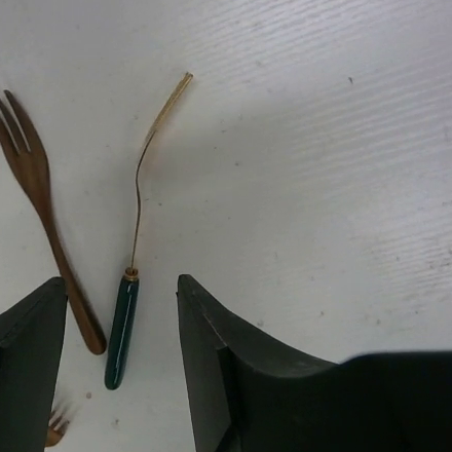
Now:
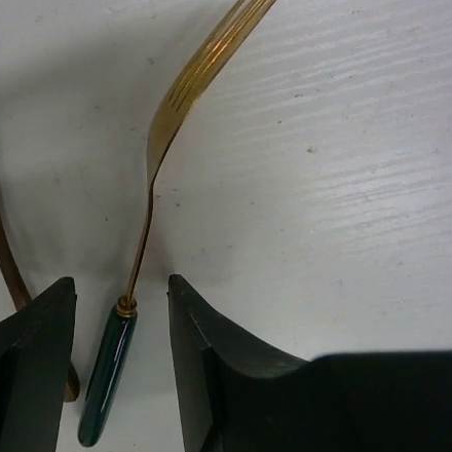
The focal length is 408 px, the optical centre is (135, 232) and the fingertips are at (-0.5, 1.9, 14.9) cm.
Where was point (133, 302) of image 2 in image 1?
[134, 269]
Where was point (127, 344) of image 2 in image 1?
[134, 303]
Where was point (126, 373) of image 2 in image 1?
[138, 331]
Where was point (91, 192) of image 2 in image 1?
[107, 199]
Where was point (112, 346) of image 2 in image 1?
[123, 303]
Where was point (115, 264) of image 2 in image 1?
[125, 246]
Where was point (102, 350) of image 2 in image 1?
[116, 311]
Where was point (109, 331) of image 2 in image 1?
[120, 294]
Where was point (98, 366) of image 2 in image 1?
[114, 325]
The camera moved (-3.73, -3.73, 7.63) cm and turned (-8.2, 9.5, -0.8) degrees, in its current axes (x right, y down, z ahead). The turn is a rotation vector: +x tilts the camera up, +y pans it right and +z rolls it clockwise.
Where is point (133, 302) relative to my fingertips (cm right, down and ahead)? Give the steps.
In image 1: (134, 269)
Lens distortion: small
Corrected for the turn = (134, 269) rotated by (8.2, -9.5, 0.8) degrees = (66, 210)
Shift in y = 210 − 302 = -92 px
Pixels from centre = 210 − 232 = -22 px
Depth = (focal length × move down − pixels from centre × move ahead) ÷ shift = (408 × (-3.73) − (-22) × 7.63) ÷ (-92) = (-1521.84 − (-167.86)) ÷ (-92) = -1353.98 ÷ (-92) = 14.7 cm
Right of the camera = (x − centre x) × depth ÷ focal length = (133 − 135) × 14.7 ÷ 408 = -0.1 cm
Down from the camera = (y − centre y) × depth ÷ focal length = (302 − 232) × 14.7 ÷ 408 = 2.5 cm
From the fingertips = (right, down, depth) − fingertips = (-0.1, 2.5, 14.7) − (-0.5, 1.9, 14.9) = (0.4, 0.6, -0.2) cm
Between the fingers? yes
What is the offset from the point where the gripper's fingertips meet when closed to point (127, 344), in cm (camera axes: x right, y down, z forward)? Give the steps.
In image 1: (134, 303)
Lens distortion: small
Corrected for the turn = (134, 303) rotated by (8.2, -9.5, 0.8) degrees = (66, 244)
Shift in y = 244 − 344 = -100 px
Pixels from centre = 244 − 232 = 12 px
Depth = (focal length × move down − pixels from centre × move ahead) ÷ shift = (408 × (-3.73) − 12 × 7.63) ÷ (-100) = (-1521.84 − 91.56) ÷ (-100) = -1613.4 ÷ (-100) = 16.1 cm
Right of the camera = (x − centre x) × depth ÷ focal length = (127 − 135) × 16.1 ÷ 408 = -0.3 cm
Down from the camera = (y − centre y) × depth ÷ focal length = (344 − 232) × 16.1 ÷ 408 = 4.4 cm
From the fingertips = (right, down, depth) − fingertips = (-0.3, 4.4, 16.1) − (-0.5, 1.9, 14.9) = (0.2, 2.5, 1.2) cm
Between the fingers? no
